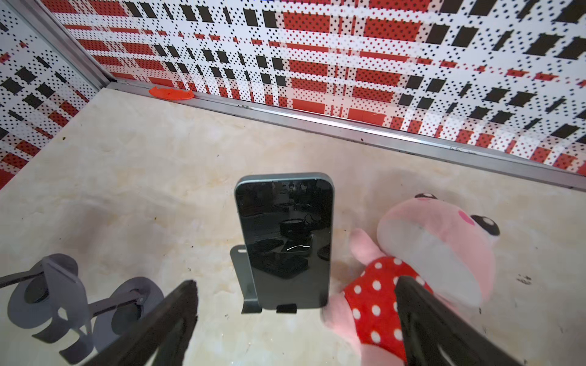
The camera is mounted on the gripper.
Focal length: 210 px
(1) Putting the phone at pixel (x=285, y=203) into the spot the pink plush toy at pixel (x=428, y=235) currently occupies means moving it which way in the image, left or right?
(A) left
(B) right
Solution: B
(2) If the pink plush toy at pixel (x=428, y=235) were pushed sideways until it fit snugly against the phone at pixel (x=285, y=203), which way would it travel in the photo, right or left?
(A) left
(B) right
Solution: A
